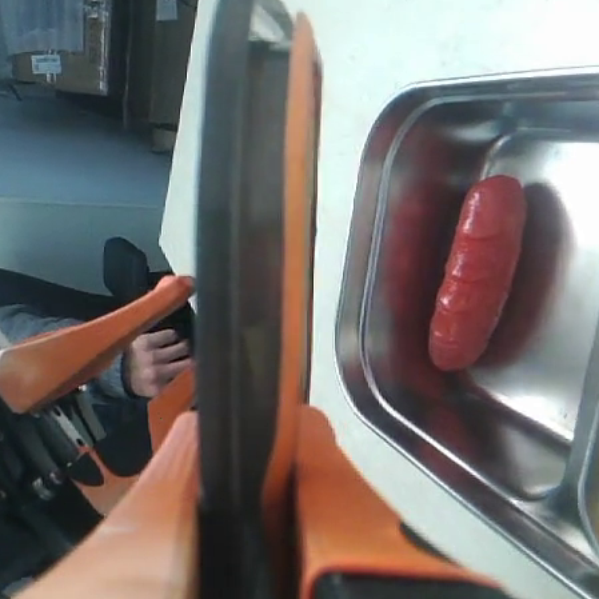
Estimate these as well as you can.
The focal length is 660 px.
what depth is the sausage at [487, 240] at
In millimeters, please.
282 millimeters
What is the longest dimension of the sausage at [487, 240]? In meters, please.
0.090 meters
